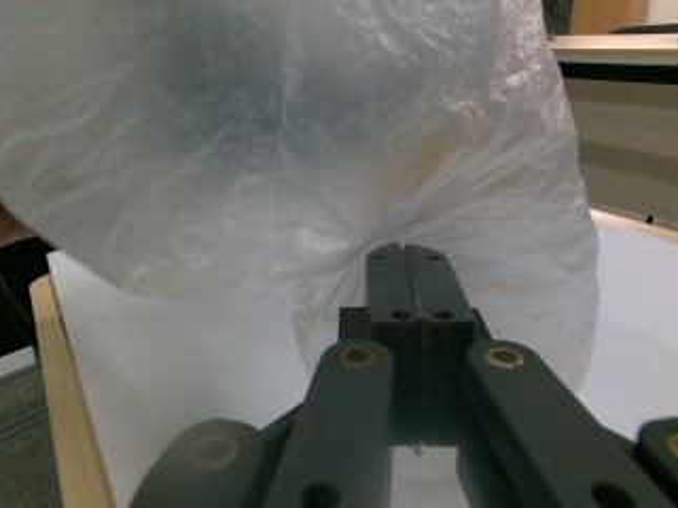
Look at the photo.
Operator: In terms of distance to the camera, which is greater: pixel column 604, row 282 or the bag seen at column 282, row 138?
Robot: pixel column 604, row 282
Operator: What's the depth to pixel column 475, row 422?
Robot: 2.7 in
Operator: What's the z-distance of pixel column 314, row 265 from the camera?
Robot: 5.8 in
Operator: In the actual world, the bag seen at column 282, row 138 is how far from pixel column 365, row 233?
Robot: 1.5 in
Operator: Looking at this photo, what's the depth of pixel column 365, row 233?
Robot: 5.4 in
